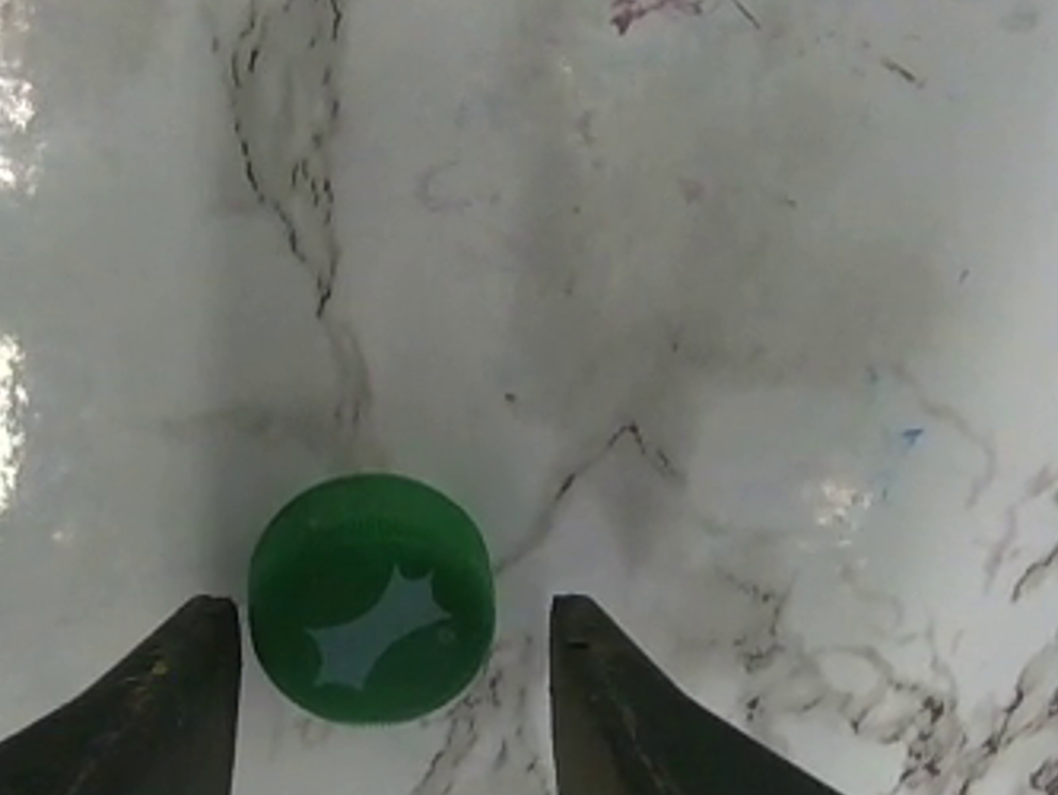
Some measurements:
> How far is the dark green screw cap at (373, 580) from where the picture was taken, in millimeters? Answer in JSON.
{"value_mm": 142}
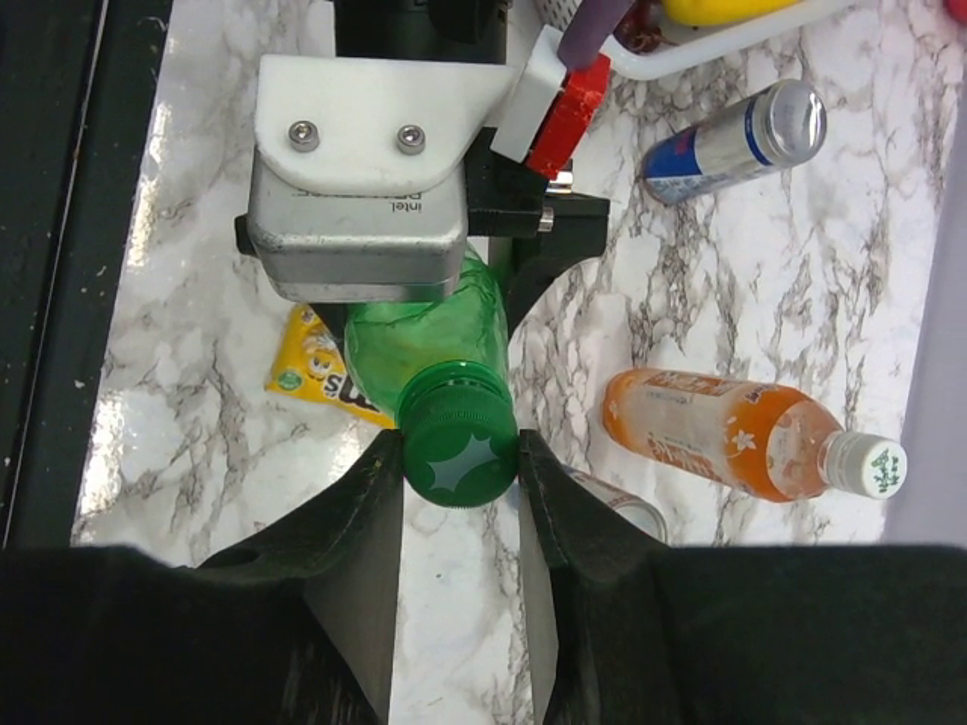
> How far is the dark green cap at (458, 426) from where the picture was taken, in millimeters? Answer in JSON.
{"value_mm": 135}
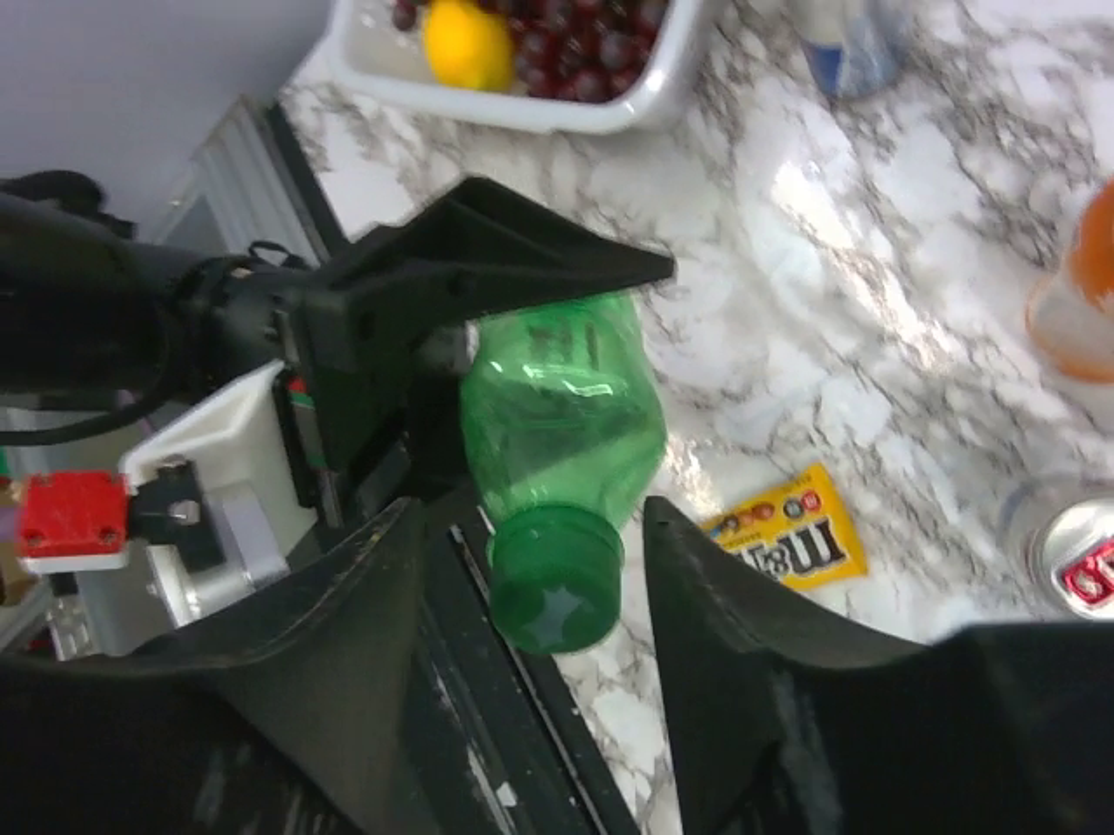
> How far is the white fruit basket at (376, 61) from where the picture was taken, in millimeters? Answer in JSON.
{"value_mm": 479}
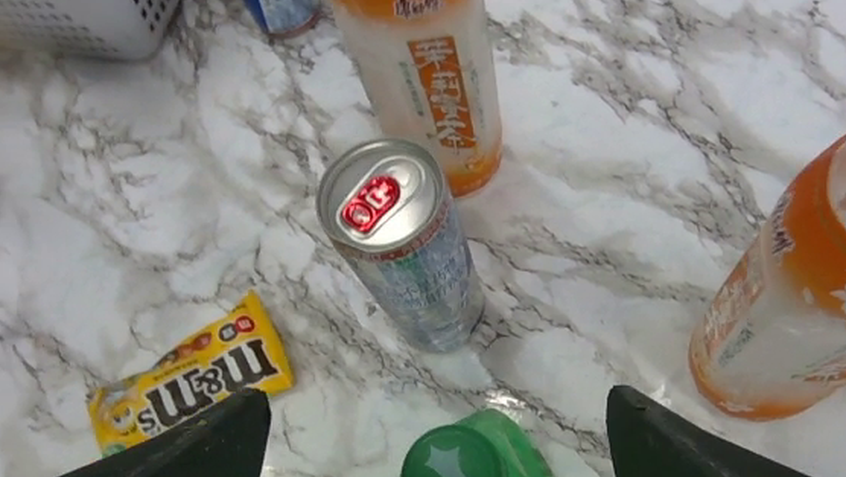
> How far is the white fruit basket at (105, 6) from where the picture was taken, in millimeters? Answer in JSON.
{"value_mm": 392}
